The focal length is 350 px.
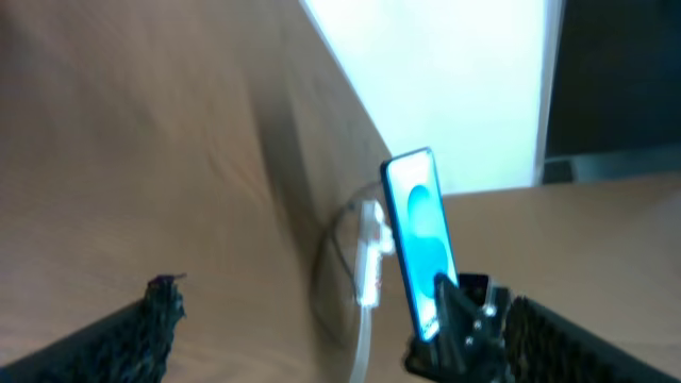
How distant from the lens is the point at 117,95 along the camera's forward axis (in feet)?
0.860

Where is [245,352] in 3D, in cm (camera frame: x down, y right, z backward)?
(17.5, -10.6, -37.4)

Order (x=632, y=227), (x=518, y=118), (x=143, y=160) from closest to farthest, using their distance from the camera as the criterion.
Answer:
(x=143, y=160), (x=518, y=118), (x=632, y=227)

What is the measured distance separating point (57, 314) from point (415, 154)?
27.8 cm

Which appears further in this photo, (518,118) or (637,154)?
(637,154)

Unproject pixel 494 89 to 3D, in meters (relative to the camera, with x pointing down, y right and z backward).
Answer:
(-0.202, 0.300, -0.683)

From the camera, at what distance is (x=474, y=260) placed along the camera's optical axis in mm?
998

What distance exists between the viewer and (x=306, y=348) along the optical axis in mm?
487

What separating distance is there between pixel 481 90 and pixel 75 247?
690 millimetres

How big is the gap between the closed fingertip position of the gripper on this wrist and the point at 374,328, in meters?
0.687

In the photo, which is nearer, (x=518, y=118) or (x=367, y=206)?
(x=367, y=206)

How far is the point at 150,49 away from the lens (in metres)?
0.290

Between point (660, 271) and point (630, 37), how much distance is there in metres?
0.548

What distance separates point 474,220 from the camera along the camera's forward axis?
1040mm

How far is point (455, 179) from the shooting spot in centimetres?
102.7

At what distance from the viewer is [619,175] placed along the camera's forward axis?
0.920 metres

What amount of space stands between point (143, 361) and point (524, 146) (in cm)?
93.0

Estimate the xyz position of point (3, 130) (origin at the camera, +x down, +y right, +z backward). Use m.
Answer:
(-0.036, -0.198, -0.200)

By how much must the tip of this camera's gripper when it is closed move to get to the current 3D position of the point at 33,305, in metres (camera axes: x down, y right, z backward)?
(0.036, -0.187, -0.113)

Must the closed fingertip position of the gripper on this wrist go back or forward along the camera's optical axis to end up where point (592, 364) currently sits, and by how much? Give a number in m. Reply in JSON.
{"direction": "back", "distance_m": 0.032}

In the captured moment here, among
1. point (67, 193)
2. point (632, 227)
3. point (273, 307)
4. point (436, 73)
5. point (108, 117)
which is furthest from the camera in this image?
point (632, 227)

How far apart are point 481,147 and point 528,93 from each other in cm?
20.1

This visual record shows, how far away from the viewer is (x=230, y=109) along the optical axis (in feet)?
1.228

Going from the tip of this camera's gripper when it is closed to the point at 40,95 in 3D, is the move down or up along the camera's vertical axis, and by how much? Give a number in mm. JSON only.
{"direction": "up", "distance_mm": 95}

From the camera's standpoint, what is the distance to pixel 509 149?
34.29 inches

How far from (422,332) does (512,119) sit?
0.627 meters

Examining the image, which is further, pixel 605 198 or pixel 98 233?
pixel 605 198
